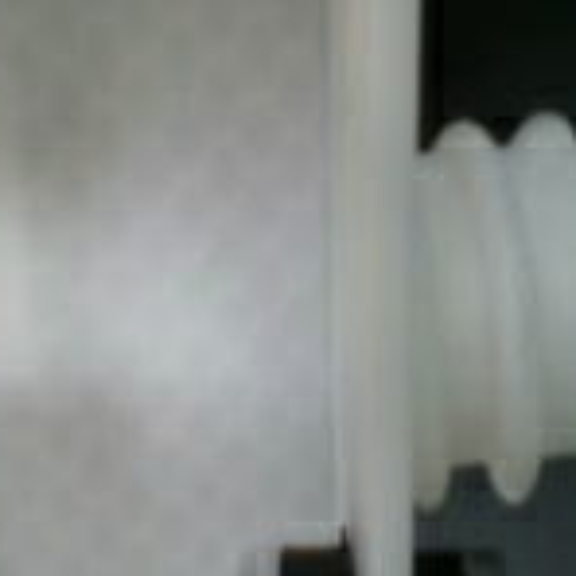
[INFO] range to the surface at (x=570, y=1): 98 mm
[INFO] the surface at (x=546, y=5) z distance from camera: 98 mm
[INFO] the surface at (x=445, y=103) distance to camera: 101 mm
